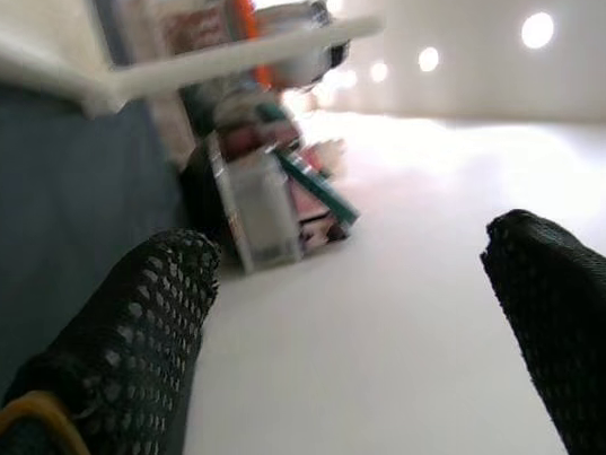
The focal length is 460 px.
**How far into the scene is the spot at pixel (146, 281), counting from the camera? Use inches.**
2.9 in.

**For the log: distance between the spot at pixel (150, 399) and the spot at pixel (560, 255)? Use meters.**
0.070 m.

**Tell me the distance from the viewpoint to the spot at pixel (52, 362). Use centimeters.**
6.1 cm.

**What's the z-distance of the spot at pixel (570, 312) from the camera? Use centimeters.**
7.0 cm.

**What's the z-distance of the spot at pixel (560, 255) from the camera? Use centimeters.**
7.7 cm.

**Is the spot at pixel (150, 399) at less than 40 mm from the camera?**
Nope.

